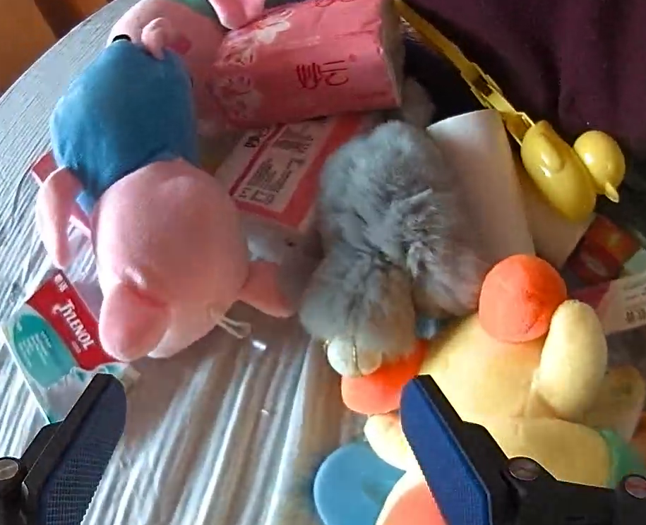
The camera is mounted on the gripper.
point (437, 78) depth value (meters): 0.238
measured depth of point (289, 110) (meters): 0.226
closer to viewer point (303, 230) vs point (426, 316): point (426, 316)
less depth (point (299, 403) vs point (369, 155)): point (369, 155)
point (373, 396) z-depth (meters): 0.163
